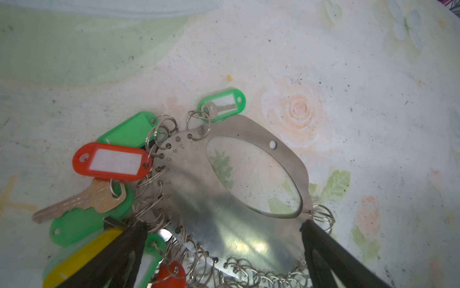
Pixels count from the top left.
### My camera shows the small key at <212, 111>; should I move up or down in this frame to point straight at it?
Options: down | up
up

### Robot self-check: advance 3 centimetres in gripper direction; still short of the brass key at <82, 201>?
Options: Yes | No
No

### how far to strafe and how far to raise or lower to aim at the brass key at <82, 201>
Options: 9.3 centimetres right, 0.4 centimetres up | 9.3 centimetres left, 0.4 centimetres up
9.3 centimetres left, 0.4 centimetres up

### How far do the fingertips need to slide left or right to match up with the small key at <212, 111>? In centimeters, please.
0.9 centimetres left.

### How far forward until the jaws are level with the small key at <212, 111>?
Options: 32.4 centimetres | 8.0 centimetres | 20.3 centimetres | 12.8 centimetres
8.0 centimetres

